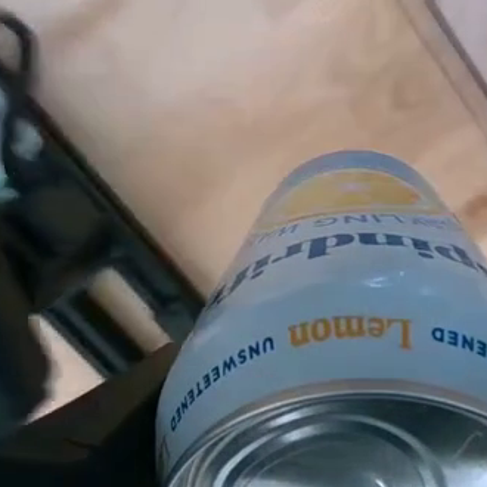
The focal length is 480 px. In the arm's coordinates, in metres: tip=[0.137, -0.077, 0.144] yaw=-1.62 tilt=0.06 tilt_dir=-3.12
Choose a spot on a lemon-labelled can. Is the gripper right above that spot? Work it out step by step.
Lemon-labelled can: pixel (371, 399)
Going straight down, the gripper lands at: (322, 186)
Gap right in the picture ≈ -0.002 m
Gap up in the picture ≈ 0.026 m (as if seen from straight overhead; perspective puts the point's pixel below the landing spot)
Picture right, in the arm's axes = (cos(yaw), sin(yaw)) = (cos(-1.62), sin(-1.62)) = (-0.049, -0.999)
Picture up, in the arm's axes = (-sin(yaw), cos(yaw)) = (0.999, -0.049)
Move = gap right × picture right + gap up × picture up = -0.002 × (-0.049, -0.999) + 0.026 × (0.999, -0.049) = (0.026, 0.001) m
Goal = tip + move = (0.137, -0.077) + (0.026, 0.001) = (0.163, -0.076) m
Length of the move = √(0.026² + 0.001²) = 0.026 m
Lined up (within 0.02 m)? 0.026 ≥ 0.02, so no
